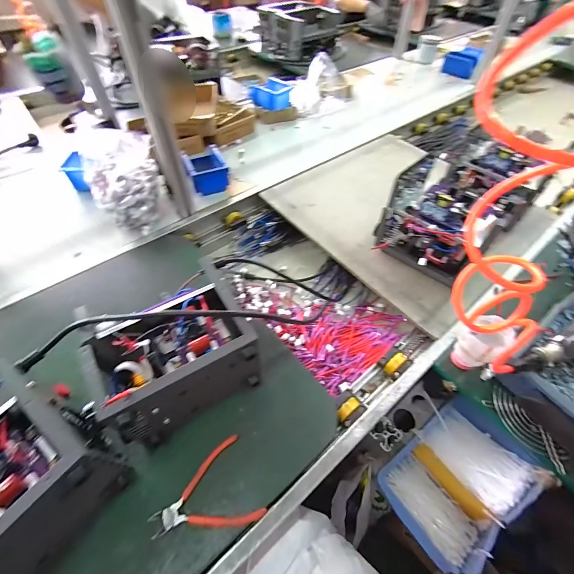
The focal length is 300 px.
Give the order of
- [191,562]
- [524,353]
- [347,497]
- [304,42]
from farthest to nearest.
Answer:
[304,42]
[347,497]
[524,353]
[191,562]

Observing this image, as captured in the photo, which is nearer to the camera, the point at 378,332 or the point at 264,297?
the point at 378,332

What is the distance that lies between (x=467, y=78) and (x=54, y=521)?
1990 mm

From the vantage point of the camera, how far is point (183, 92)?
1.243 metres

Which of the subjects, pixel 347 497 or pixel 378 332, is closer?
pixel 378 332

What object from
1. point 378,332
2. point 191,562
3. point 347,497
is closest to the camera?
point 191,562

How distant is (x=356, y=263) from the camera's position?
715 mm

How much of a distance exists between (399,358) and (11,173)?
124.4 centimetres

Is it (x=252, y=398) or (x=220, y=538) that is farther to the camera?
(x=252, y=398)

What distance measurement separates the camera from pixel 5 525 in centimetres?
28.2

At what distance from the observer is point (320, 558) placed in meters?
0.453

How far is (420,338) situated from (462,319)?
25.1 centimetres

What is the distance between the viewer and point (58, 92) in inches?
17.32

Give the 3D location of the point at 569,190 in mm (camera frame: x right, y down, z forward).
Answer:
(878, -299, 921)

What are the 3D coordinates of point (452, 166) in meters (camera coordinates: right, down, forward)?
(0.448, -0.325, 0.801)

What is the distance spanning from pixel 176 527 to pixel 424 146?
4.258ft

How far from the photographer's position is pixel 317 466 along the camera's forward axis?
449mm

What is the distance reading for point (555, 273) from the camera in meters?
0.687

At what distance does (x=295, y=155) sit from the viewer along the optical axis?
102.5 centimetres

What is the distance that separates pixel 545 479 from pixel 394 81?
1.554m

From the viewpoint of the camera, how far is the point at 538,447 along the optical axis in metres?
0.473

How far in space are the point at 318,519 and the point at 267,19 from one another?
209.6 cm

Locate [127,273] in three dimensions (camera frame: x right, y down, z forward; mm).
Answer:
(-363, -31, 674)
